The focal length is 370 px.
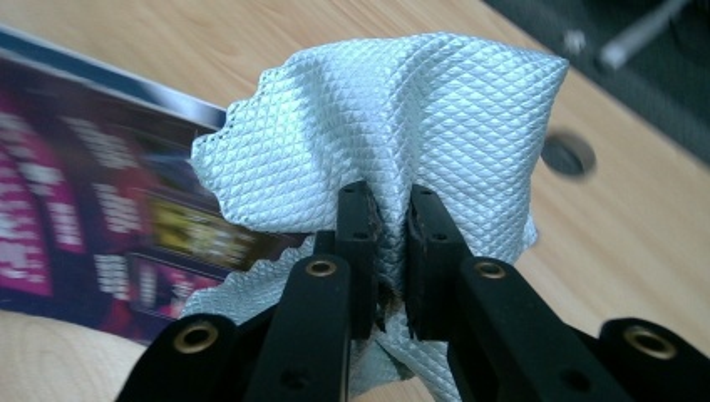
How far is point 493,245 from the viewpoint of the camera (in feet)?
0.380

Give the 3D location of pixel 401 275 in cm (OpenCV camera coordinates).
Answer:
(1.2, 1.9, 9.3)

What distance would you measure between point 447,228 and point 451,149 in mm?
31

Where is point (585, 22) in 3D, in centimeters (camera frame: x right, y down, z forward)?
(86.1, -66.4, 134.6)

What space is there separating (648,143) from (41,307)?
470 mm

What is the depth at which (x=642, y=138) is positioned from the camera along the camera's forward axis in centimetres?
31.8

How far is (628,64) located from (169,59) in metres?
1.526

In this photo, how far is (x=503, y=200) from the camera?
0.109m

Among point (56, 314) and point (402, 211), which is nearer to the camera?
point (402, 211)

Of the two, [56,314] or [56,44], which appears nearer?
[56,314]

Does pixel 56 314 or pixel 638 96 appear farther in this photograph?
pixel 638 96

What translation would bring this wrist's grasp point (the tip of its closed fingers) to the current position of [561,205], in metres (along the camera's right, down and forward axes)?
(0.154, -0.003, 0.171)

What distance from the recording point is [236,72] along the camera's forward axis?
31.0 cm

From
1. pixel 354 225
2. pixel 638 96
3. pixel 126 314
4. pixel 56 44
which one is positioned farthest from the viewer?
pixel 638 96

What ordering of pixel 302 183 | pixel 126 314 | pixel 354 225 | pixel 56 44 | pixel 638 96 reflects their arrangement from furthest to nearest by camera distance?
pixel 638 96
pixel 56 44
pixel 126 314
pixel 302 183
pixel 354 225

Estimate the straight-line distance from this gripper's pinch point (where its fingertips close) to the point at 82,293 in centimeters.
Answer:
19.7

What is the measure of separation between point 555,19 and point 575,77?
1.260m

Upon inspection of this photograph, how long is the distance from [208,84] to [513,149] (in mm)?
274

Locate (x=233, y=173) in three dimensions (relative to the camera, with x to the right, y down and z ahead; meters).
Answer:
(-0.038, -0.008, 0.113)

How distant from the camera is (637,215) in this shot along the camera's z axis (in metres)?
0.286

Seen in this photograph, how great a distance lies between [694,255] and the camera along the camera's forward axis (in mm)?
275

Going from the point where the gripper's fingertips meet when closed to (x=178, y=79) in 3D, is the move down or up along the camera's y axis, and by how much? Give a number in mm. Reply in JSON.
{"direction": "up", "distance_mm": 108}

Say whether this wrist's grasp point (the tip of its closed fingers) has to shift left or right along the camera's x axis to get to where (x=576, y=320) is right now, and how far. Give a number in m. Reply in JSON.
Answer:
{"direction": "right", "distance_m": 0.144}

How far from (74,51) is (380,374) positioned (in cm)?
36.3

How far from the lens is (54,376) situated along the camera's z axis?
209mm

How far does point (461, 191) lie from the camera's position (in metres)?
0.108

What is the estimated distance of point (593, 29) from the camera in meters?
1.333
